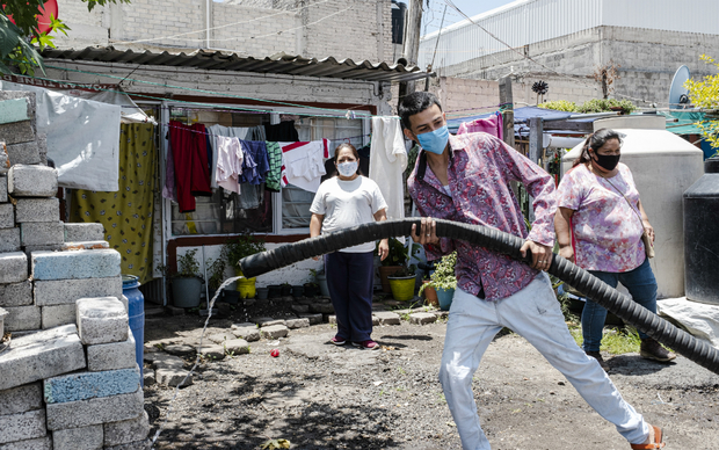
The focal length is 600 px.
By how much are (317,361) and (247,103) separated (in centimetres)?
440

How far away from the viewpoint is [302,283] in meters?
9.19

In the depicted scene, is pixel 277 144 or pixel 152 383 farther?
pixel 277 144

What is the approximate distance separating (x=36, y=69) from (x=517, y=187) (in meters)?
6.15

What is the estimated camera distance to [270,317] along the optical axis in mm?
7758

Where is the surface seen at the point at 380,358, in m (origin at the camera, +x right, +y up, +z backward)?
(0.21, -1.28, -5.77)

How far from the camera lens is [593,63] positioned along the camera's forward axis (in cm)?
2078

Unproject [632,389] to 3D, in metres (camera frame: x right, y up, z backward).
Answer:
(2.13, -1.28, -4.71)

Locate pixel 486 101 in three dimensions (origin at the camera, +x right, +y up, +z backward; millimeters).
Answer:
(3594, 3496, -17047)

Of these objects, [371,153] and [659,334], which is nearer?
[659,334]

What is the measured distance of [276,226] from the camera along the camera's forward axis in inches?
356

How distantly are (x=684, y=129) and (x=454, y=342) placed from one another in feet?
38.5

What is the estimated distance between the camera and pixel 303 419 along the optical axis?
13.9 feet

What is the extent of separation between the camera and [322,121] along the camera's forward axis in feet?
30.6

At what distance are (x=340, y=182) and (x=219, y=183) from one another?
7.97 ft

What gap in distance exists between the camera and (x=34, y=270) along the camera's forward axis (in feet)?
11.6

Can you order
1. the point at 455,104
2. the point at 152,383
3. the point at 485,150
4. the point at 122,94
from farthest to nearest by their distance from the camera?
the point at 455,104 → the point at 122,94 → the point at 152,383 → the point at 485,150

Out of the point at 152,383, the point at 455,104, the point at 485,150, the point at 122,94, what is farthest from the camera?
the point at 455,104

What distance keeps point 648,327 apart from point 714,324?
299 centimetres

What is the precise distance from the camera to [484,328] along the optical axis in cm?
309

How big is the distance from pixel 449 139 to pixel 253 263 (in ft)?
3.97

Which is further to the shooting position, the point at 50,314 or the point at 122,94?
the point at 122,94

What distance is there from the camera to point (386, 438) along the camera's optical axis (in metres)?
3.85
